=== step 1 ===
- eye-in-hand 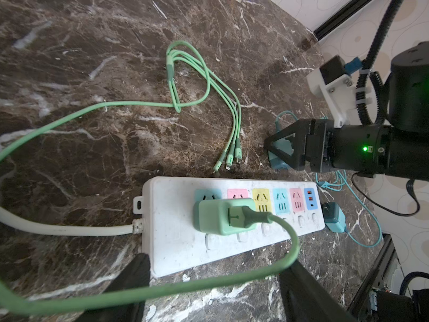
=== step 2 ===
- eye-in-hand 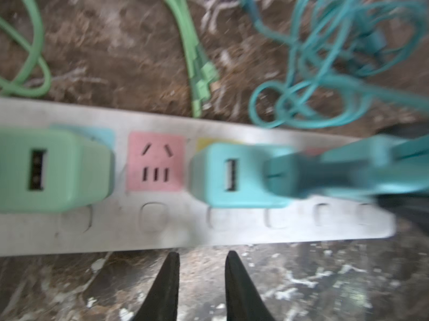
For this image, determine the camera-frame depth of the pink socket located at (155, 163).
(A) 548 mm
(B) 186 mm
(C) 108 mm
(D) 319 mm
(C) 108 mm
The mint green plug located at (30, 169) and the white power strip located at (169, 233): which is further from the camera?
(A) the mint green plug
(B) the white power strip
(B) the white power strip
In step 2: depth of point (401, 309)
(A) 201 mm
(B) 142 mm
(A) 201 mm
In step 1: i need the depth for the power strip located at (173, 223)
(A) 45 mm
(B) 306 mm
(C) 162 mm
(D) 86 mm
(C) 162 mm
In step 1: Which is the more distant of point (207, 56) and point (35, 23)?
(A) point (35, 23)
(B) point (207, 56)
(B) point (207, 56)
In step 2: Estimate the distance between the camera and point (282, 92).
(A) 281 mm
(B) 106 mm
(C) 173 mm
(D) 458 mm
(C) 173 mm
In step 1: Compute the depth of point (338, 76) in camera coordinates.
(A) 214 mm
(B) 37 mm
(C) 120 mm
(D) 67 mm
(A) 214 mm
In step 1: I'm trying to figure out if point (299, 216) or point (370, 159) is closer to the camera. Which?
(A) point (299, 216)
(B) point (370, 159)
(B) point (370, 159)
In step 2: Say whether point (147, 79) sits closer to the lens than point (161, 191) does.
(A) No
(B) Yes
(A) No
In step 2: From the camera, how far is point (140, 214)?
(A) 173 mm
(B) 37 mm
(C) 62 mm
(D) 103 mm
(D) 103 mm
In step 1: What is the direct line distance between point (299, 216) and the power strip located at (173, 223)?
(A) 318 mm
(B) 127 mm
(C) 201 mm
(C) 201 mm
